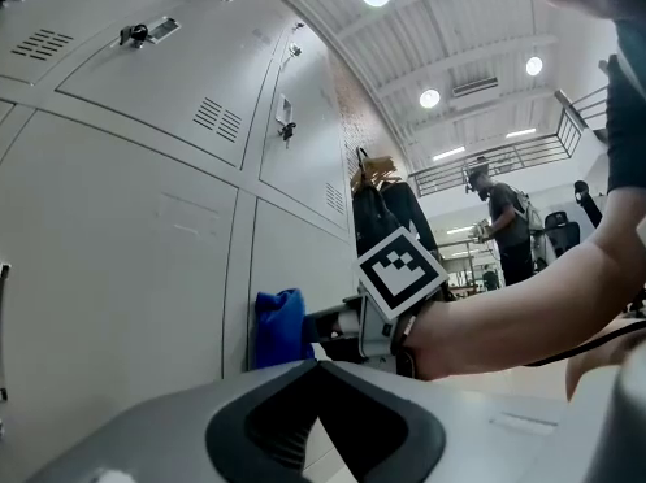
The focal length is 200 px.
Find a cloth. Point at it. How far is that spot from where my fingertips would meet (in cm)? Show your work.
Where the fingertips would meet: at (331, 358), depth ≈ 11.0 cm
Cloth: at (280, 329), depth ≈ 19.6 cm
Ahead = object depth - fingertip depth = 19.6 - 11.0 = 8.6 cm
Right of the fingertips ≈ -4.7 cm
Down from the fingertips ≈ 1.0 cm
Distance = √(ahead² + right² + down²) = √(8.6² + (-4.7)² + 1.0²) = 9.9 cm
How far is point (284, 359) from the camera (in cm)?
19.0
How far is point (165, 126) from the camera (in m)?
0.16
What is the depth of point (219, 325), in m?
0.19
